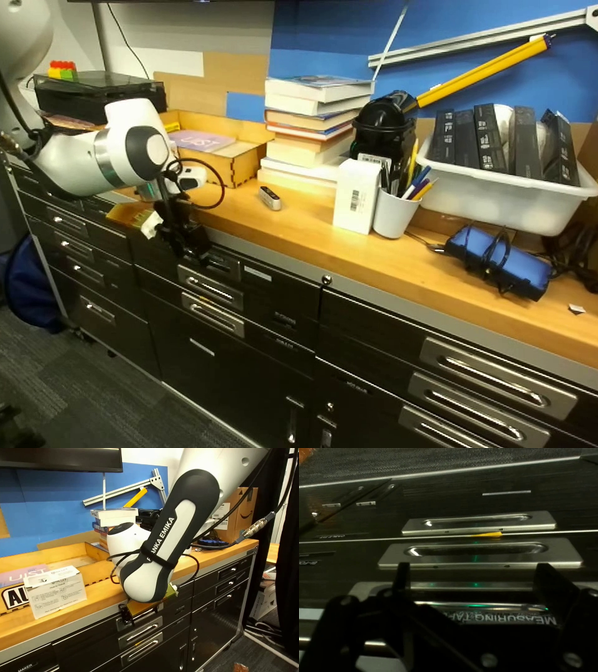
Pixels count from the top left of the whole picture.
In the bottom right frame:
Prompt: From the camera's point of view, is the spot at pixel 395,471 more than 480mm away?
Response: yes

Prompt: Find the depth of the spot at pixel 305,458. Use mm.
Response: 1022mm

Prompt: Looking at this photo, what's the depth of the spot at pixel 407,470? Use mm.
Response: 1025mm

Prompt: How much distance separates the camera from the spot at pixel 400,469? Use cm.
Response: 102.3cm

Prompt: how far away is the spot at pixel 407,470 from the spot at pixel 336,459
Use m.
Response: 0.333m

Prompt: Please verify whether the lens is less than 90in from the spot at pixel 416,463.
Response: yes

